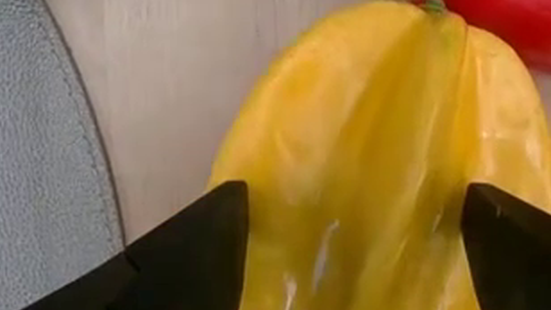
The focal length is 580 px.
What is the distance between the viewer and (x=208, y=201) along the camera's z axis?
0.10 metres

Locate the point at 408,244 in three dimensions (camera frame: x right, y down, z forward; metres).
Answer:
(0.025, 0.016, 0.106)

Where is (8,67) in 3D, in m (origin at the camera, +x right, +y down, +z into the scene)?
(-0.077, -0.025, 0.168)

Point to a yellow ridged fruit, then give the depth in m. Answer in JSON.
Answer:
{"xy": [378, 147], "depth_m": 0.107}

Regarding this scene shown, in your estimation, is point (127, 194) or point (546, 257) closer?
point (546, 257)

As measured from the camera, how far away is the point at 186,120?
0.17 metres

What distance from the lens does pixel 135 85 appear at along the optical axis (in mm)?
167

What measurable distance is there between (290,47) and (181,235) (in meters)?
0.05

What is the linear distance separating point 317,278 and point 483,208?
0.03 m

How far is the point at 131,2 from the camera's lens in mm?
166

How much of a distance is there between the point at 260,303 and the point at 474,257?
4.1cm

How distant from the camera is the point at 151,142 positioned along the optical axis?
0.549ft

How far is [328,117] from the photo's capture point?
109mm

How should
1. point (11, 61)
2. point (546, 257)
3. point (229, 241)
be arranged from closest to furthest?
point (546, 257)
point (229, 241)
point (11, 61)

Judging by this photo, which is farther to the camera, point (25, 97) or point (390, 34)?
point (25, 97)

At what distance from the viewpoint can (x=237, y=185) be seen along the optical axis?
4.24 inches

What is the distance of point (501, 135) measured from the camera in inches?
4.40
